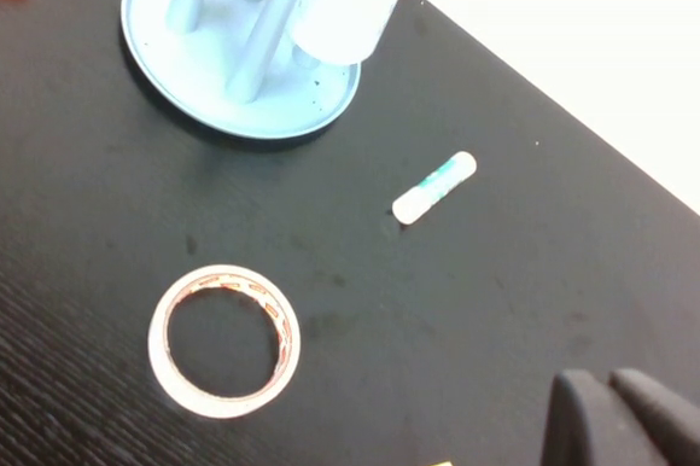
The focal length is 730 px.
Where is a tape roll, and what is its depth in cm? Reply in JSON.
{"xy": [237, 279], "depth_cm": 47.4}
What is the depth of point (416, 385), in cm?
50.8
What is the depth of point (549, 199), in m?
0.627
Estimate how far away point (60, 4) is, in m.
0.530
